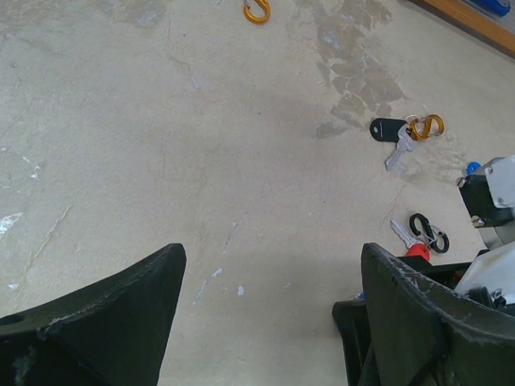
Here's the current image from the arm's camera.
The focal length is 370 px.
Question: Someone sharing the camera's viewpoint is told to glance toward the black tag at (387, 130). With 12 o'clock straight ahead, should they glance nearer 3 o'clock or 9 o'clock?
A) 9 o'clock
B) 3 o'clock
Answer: B)

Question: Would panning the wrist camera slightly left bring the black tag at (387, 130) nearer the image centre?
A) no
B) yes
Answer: A)

